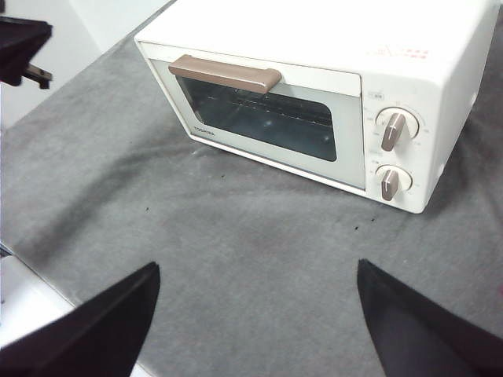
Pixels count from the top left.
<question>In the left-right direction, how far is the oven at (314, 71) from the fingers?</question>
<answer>Around 5 cm right.</answer>
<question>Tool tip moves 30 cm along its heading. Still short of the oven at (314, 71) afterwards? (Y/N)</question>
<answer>N</answer>
